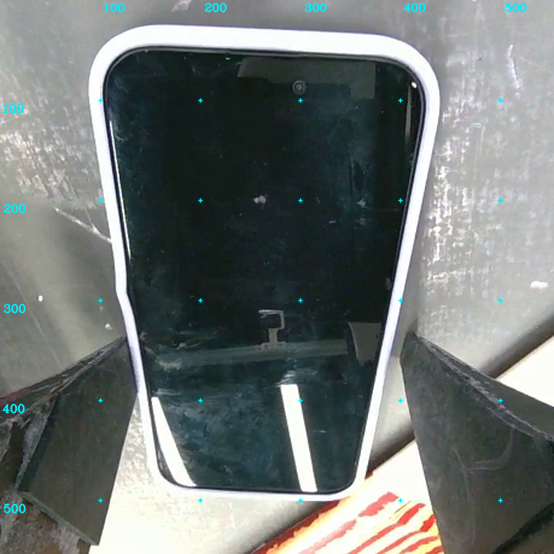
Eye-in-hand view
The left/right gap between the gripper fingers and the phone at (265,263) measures 0.001 m left.
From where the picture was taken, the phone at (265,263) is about 0.124 m away.
